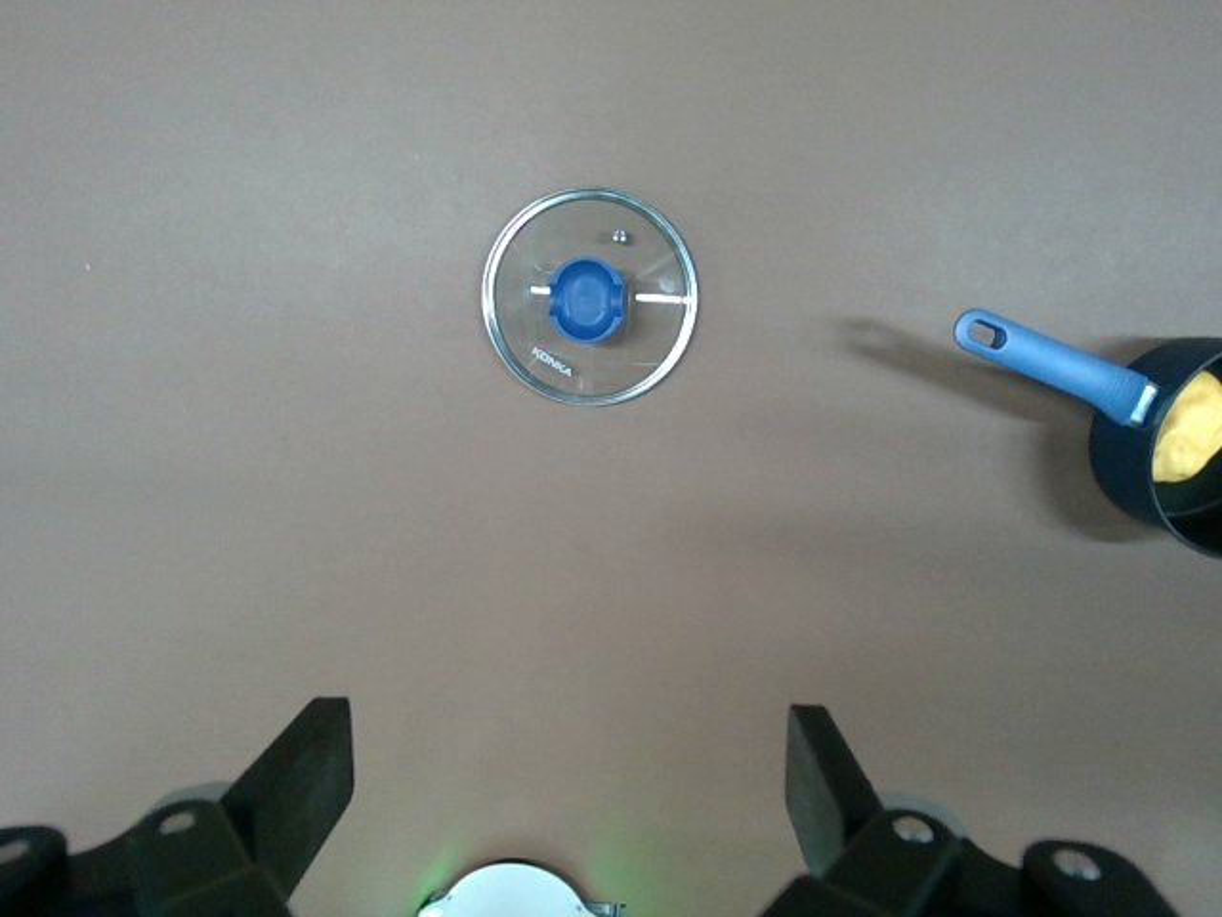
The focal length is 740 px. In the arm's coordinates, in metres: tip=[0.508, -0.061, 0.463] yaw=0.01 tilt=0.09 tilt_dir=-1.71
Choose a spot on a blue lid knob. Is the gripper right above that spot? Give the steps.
Blue lid knob: pixel (587, 287)
Spot straight below the gripper: (612, 443)
Error right in the image ≈ -0.014 m
Error up in the image ≈ 0.124 m
Image right, in the arm's axes = (cos(yaw), sin(yaw)) = (cos(0.01), sin(0.01)) = (1.000, 0.010)
Image up, in the arm's axes = (-sin(yaw), cos(yaw)) = (-0.010, 1.000)
Move = error right × image right + error up × image up = -0.014 × (1.000, 0.010) + 0.124 × (-0.010, 1.000) = (-0.015, 0.124) m
Target = tip + move = (0.508, -0.061) + (-0.015, 0.124) = (0.493, 0.063) m
Length of the move = √((-0.015)² + 0.124²) = 0.125 m
Lined up (within 0.02 m)? 0.125 ≥ 0.02, so no
